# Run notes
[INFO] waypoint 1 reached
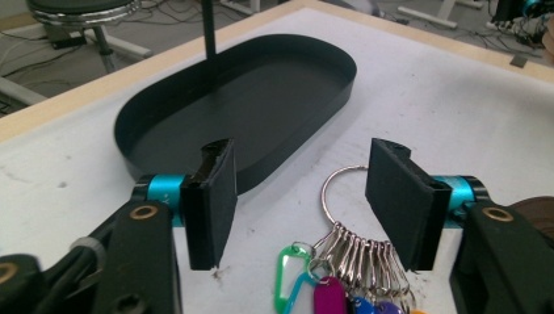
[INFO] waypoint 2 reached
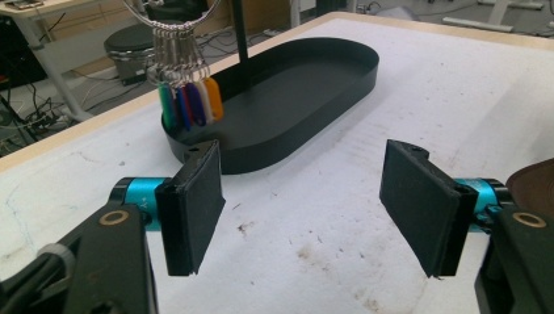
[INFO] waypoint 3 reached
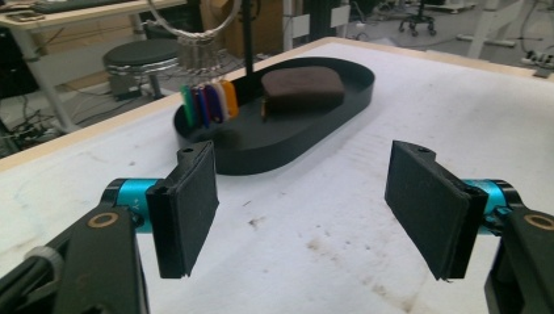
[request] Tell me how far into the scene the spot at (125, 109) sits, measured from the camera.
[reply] 178.3 cm
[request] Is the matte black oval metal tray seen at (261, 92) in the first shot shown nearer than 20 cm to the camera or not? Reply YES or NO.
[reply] NO
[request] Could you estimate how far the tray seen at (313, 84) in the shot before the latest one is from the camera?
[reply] 37.9 cm
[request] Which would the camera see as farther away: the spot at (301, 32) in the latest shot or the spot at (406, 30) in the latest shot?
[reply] The spot at (406, 30) in the latest shot
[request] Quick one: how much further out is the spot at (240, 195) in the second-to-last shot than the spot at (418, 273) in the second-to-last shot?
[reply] 6.2 cm
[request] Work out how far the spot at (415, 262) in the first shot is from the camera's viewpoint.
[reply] 7.9 cm
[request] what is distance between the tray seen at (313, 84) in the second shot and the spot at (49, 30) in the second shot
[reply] 158.5 cm
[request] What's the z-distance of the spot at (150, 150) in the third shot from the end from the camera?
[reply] 26.4 cm
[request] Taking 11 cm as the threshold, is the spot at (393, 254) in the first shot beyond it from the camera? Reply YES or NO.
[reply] YES
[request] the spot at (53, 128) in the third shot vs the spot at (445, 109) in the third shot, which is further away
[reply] The spot at (53, 128) in the third shot
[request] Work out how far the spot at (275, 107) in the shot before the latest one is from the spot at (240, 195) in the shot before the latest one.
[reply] 14.2 cm
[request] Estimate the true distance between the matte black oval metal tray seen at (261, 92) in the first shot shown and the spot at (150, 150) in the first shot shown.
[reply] 14.6 cm
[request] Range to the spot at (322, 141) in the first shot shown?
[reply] 28.9 cm
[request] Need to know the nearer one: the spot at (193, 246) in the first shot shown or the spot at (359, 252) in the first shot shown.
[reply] The spot at (193, 246) in the first shot shown
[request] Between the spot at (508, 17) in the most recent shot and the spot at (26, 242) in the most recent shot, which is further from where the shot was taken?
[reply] The spot at (508, 17) in the most recent shot
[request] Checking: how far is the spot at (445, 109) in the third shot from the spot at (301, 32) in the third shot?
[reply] 198.4 cm
